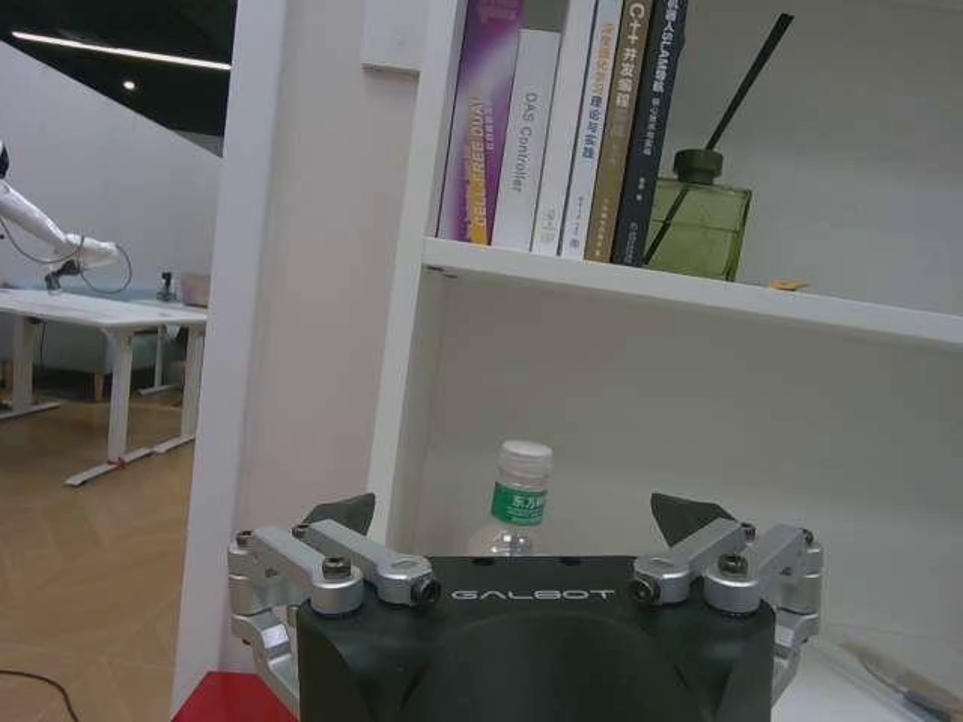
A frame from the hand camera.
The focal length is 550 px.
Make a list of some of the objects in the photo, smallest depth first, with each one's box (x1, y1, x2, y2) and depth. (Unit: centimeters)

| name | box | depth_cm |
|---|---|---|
| book | [611, 0, 688, 266] | 37.9 |
| book | [531, 0, 597, 256] | 38.0 |
| clear plastic bottle | [466, 441, 552, 557] | 38.3 |
| book | [438, 0, 524, 244] | 38.6 |
| book | [585, 0, 653, 263] | 38.8 |
| book | [561, 0, 623, 259] | 39.4 |
| black diffuser stick | [643, 14, 794, 265] | 44.3 |
| green glass diffuser bottle | [647, 149, 752, 281] | 44.5 |
| book | [492, 0, 569, 251] | 51.7 |
| white table | [0, 289, 206, 486] | 237.8 |

